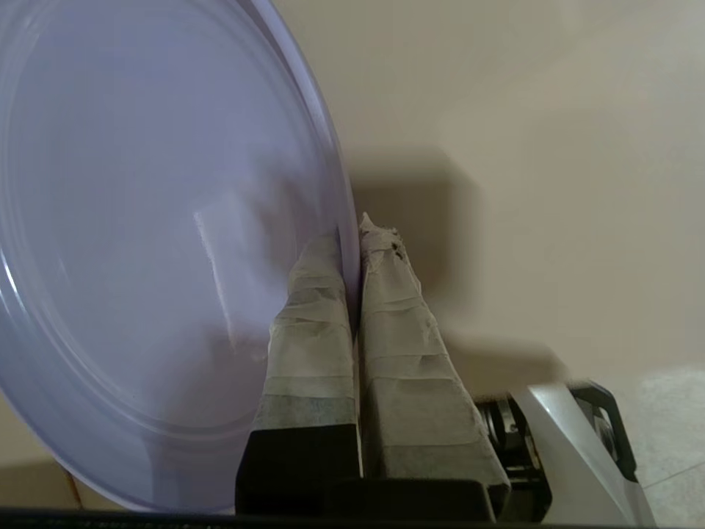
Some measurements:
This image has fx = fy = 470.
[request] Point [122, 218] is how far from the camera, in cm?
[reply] 17.9 cm
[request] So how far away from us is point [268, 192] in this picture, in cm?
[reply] 15.2 cm
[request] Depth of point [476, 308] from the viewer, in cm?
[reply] 19.7 cm
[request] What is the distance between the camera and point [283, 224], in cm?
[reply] 15.4 cm
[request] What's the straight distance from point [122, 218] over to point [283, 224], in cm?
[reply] 7.2 cm
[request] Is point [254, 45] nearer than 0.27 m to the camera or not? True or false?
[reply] True
